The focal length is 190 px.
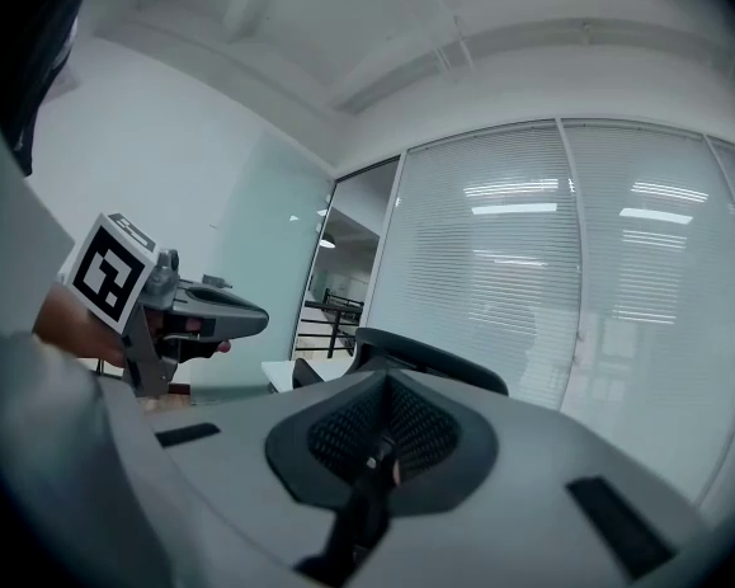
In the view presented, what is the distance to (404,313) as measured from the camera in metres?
0.986

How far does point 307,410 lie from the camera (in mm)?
71

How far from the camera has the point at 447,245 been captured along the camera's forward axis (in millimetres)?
878

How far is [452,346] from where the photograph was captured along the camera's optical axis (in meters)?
0.789

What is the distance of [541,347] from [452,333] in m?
0.370

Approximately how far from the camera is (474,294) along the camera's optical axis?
30.02 inches

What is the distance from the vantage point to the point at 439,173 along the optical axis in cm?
95.6

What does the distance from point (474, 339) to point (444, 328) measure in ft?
0.464

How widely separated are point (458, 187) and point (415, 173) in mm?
349

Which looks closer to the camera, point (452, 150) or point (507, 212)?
point (507, 212)

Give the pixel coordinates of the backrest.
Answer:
(436, 356)

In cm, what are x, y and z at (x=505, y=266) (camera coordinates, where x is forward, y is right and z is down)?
(68.2, 58.1, -11.2)

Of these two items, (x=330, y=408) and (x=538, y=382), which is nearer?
(x=330, y=408)

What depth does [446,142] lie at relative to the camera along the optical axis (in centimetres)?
94.1

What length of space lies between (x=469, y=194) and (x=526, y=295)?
57.2 cm

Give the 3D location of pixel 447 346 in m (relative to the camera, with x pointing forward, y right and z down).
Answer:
(0.805, 0.356, 0.238)

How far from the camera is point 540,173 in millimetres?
583

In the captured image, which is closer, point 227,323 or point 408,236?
point 227,323
